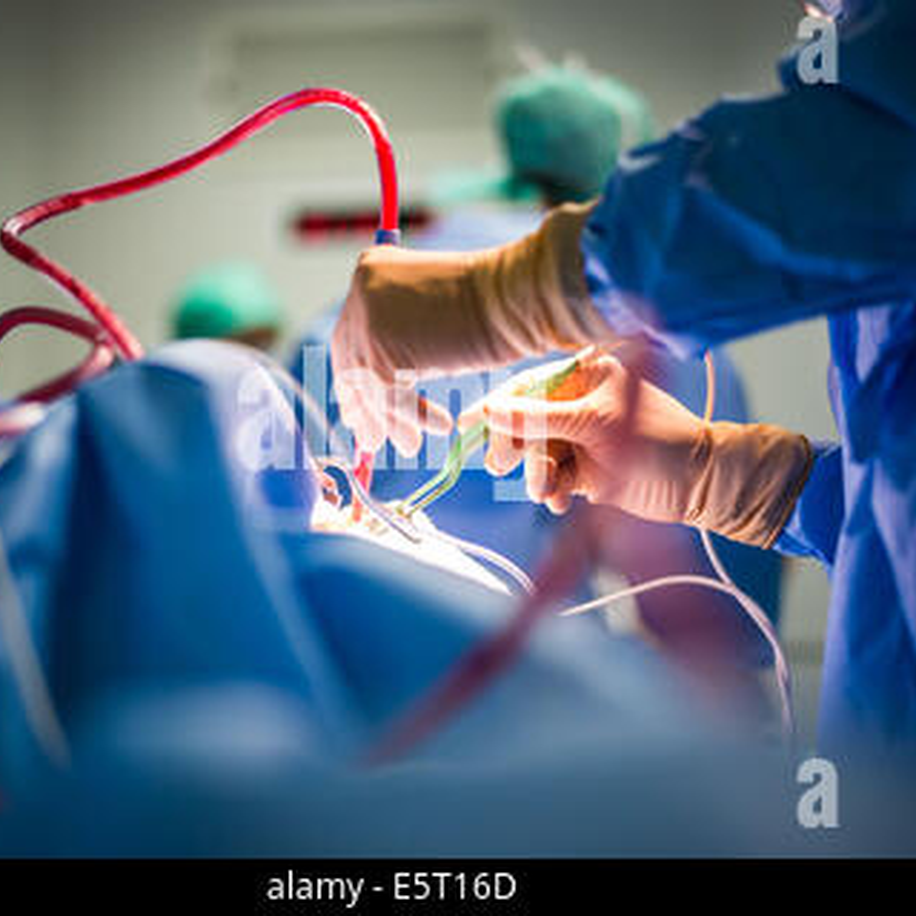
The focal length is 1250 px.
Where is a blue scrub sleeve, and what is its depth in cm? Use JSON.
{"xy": [817, 510], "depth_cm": 89.0}
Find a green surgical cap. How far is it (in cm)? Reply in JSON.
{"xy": [568, 130], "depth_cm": 148.4}
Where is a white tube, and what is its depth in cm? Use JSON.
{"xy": [12, 608], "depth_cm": 56.6}
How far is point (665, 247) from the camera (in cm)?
66.1
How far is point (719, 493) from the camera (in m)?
0.915
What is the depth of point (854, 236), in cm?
63.7
